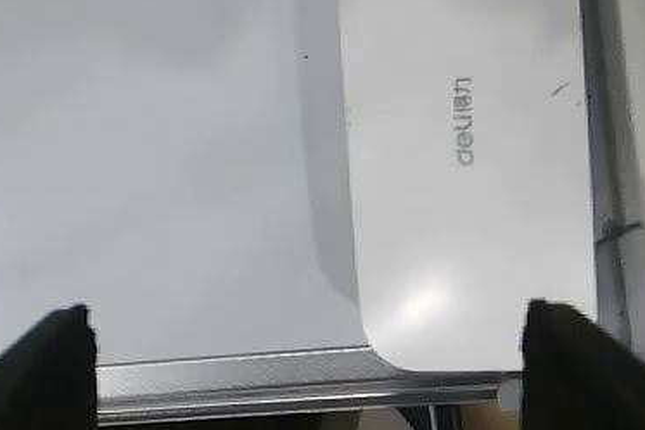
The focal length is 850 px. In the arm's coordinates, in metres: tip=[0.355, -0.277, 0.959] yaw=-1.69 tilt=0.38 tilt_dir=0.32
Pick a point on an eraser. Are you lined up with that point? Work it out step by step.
Eraser: at (460, 118)
Going straight down, the gripper lands at: (367, 241)
Error right in the picture ≈ 0.025 m
Error up in the picture ≈ 0.033 m
Picture right, in the arm's axes = (cos(yaw), sin(yaw)) = (cos(-1.69), sin(-1.69)) = (-0.119, -0.993)
Picture up, in the arm's axes = (-sin(yaw), cos(yaw)) = (0.993, -0.119)
Move = error right × picture right + error up × picture up = 0.025 × (-0.119, -0.993) + 0.033 × (0.993, -0.119) = (0.030, -0.029) m
Target = tip + move = (0.355, -0.277) + (0.030, -0.029) = (0.385, -0.306) m
Length of the move = √(0.030² + (-0.029)²) = 0.042 m
Lined up (within 0.02 m)? 0.042 ≥ 0.02, so no
